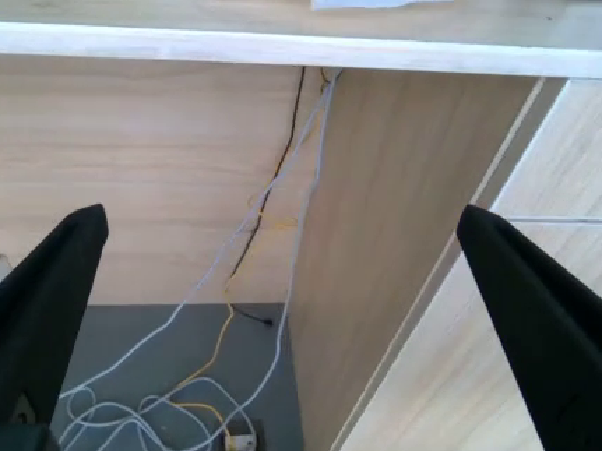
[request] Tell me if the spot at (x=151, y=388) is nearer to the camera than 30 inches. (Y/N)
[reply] N.
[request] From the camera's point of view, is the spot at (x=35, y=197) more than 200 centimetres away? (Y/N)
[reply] N.
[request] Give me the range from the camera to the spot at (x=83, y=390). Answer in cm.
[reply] About 100.5 centimetres.
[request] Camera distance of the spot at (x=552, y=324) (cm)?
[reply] About 9.6 centimetres.
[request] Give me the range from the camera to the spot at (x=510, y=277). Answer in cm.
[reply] About 11.1 centimetres.
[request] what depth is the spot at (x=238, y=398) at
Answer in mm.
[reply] About 1057 millimetres.
